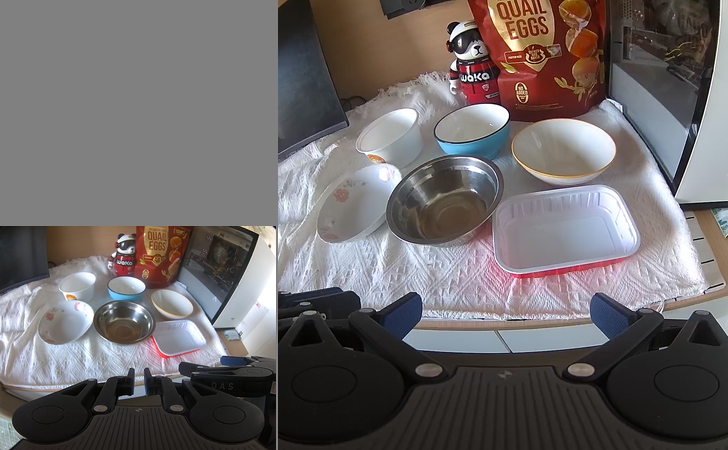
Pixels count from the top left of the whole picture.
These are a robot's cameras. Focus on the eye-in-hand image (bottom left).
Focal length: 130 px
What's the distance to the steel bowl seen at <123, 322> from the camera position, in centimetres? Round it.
40 centimetres

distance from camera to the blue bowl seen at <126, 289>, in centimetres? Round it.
50 centimetres

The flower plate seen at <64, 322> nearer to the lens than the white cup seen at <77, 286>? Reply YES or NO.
YES

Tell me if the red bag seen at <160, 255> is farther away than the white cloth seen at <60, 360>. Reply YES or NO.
YES

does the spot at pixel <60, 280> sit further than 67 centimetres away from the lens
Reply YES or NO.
NO

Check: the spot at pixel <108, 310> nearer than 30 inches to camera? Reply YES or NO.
YES

